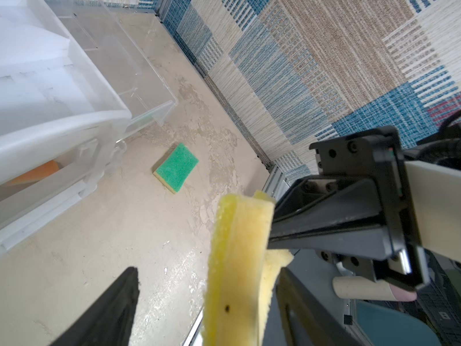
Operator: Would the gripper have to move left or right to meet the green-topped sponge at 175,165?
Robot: Left, judging by the image.
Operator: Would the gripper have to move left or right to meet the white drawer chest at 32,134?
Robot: Left, judging by the image.
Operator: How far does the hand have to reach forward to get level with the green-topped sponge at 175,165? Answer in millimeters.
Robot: The green-topped sponge at 175,165: 366 mm.
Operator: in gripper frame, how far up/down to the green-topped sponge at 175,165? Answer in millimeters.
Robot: The gripper should go 123 mm down.
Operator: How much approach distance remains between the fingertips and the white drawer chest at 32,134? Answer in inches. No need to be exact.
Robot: Looks like 2 in.
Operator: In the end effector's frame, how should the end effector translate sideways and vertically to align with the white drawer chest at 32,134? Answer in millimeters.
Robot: Move 110 mm left and 51 mm up.
